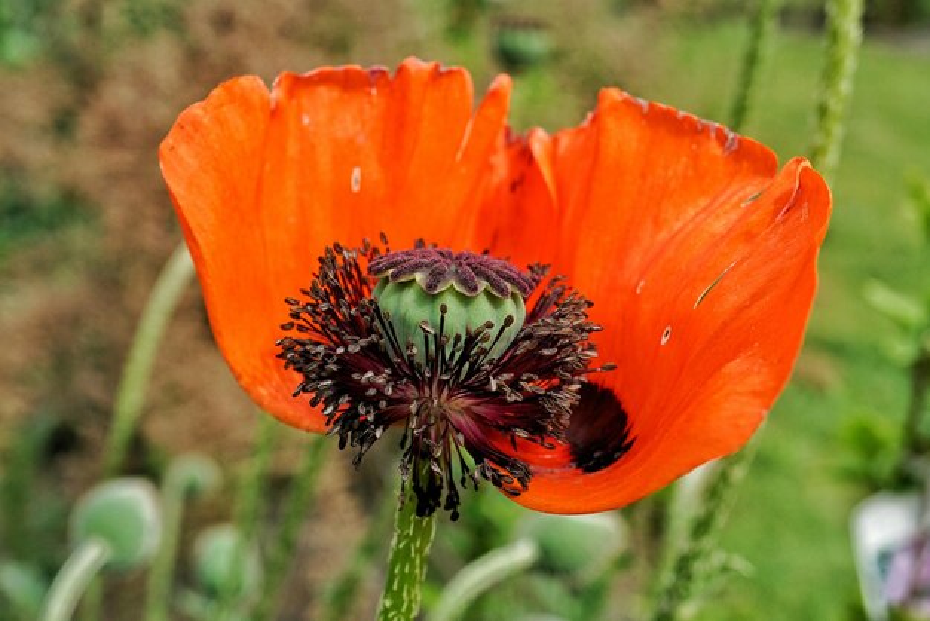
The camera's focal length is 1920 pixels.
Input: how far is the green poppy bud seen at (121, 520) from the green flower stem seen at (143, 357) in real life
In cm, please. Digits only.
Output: 4.5
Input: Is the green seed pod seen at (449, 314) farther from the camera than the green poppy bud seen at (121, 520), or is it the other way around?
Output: green poppy bud
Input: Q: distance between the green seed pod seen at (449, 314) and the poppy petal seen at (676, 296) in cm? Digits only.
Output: 4.0
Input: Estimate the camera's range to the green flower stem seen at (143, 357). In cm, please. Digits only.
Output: 50.1
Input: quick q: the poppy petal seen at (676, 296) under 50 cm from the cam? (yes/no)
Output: Yes.
